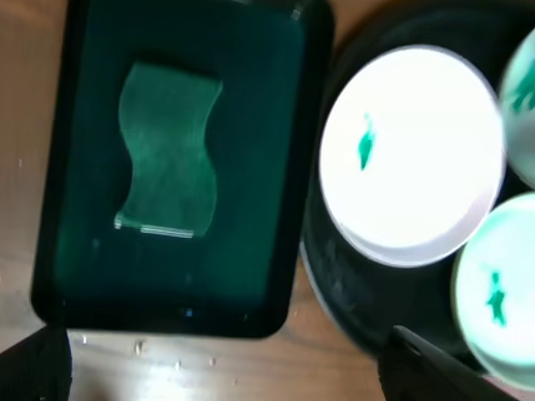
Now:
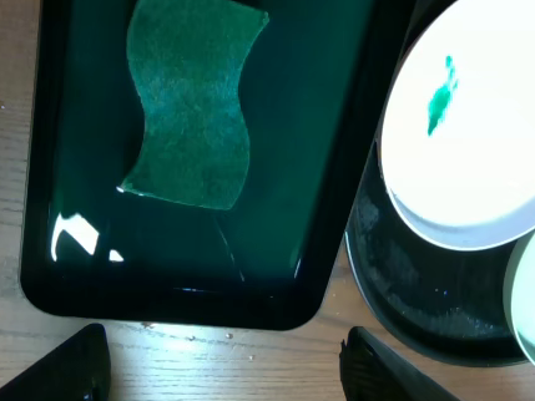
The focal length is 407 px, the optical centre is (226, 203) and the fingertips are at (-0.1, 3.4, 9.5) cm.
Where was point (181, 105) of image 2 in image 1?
[160, 153]
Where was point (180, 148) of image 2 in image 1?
[161, 186]
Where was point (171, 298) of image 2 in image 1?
[158, 317]
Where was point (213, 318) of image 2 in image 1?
[193, 328]
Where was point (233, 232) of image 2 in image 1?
[208, 257]
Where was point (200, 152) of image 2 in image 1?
[177, 188]
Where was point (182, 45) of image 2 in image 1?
[160, 109]
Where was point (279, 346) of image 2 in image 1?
[259, 372]
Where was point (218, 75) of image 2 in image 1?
[188, 130]
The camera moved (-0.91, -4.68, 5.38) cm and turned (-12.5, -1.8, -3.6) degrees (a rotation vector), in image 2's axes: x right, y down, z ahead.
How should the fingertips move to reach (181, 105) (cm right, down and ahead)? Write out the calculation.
Same point in image 1: (160, 153)
Lens distortion: small
With the camera's turn undone = (160, 153) rotated by (12.5, 1.8, 3.6) degrees = (176, 55)
Parallax in y = 55 − 105 = -50 px
Pixels from centre = 55 − 203 = -148 px
Depth = (focal length × move down − pixels from centre × move ahead) / parallax = (407 × (-4.68) − (-148) × 5.38) / (-50) = (-1904.76 − (-796.24)) / (-50) = -1108.52 / (-50) = 22.2 cm
Right of the camera = (x − centre x) × depth / focal length = (181 − 226) × 22.2 / 407 = -2.5 cm
Down from the camera = (y − centre y) × depth / focal length = (105 − 203) × 22.2 / 407 = -5.3 cm
From the fingertips = (right, down, depth) − fingertips = (-2.5, -5.3, 22.2) − (-0.1, 3.4, 9.5) = (-2.4, -8.7, 12.7) cm
Between the fingers? no
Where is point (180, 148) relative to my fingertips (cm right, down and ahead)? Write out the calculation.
Same point in image 1: (161, 186)
Lens distortion: small
With the camera's turn undone = (161, 186) rotated by (12.5, 1.8, 3.6) degrees = (176, 91)
Parallax in y = 91 − 148 = -57 px
Pixels from centre = 91 − 203 = -112 px
Depth = (focal length × move down − pixels from centre × move ahead) / parallax = (407 × (-4.68) − (-112) × 5.38) / (-57) = (-1904.76 − (-602.56)) / (-57) = -1302.2 / (-57) = 22.8 cm
Right of the camera = (x − centre x) × depth / focal length = (180 − 226) × 22.8 / 407 = -2.6 cm
Down from the camera = (y − centre y) × depth / focal length = (148 − 203) × 22.8 / 407 = -3.1 cm
From the fingertips = (right, down, depth) − fingertips = (-2.6, -3.1, 22.8) − (-0.1, 3.4, 9.5) = (-2.5, -6.5, 13.3) cm
Between the fingers? no
